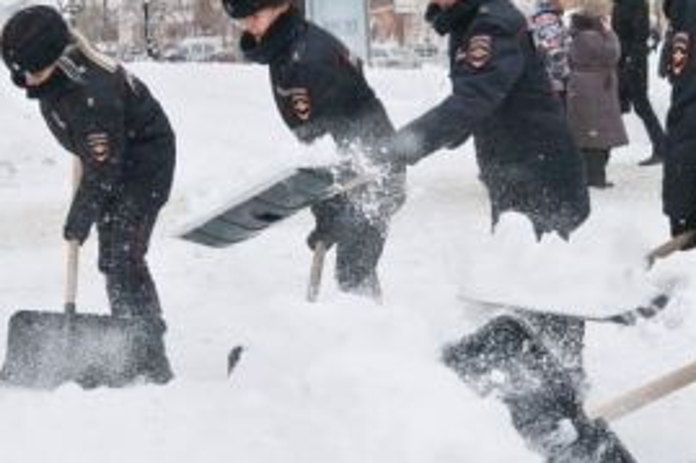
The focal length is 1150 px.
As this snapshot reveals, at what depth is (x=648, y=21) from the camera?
10.7m

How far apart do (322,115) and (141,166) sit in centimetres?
74

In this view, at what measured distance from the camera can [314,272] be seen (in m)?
4.08

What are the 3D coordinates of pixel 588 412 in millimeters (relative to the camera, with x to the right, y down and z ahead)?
(500, 376, 2348)

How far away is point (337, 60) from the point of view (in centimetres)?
418

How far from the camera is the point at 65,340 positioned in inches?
173

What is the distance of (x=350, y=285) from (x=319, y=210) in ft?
1.04

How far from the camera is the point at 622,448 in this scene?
7.99ft

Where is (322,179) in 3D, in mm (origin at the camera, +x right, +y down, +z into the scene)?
(-78, -159, 3647)

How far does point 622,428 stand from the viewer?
405cm

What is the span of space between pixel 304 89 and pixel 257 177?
1.81ft

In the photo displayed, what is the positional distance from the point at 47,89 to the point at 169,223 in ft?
13.7

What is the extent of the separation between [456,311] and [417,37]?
55.3 metres

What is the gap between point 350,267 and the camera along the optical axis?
4.33 meters

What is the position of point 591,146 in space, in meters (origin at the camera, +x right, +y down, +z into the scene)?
(1.98, -0.69, 9.35)

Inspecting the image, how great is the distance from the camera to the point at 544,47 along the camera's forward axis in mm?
9064

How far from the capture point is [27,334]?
14.5 ft
